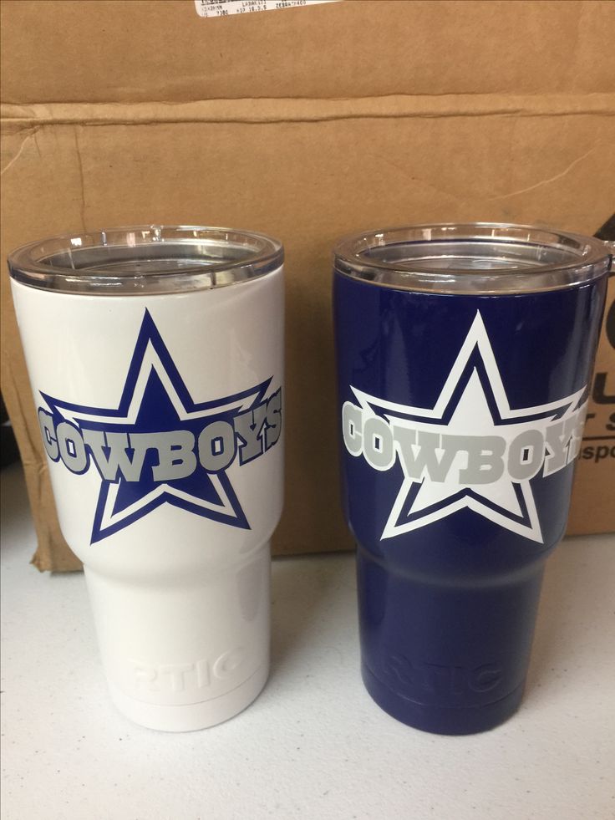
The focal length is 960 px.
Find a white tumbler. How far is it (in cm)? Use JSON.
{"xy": [164, 451], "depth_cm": 33.7}
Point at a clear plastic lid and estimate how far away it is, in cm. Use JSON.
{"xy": [146, 260], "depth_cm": 41.1}
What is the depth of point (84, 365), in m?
0.331
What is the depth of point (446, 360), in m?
0.330
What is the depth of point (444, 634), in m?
0.373
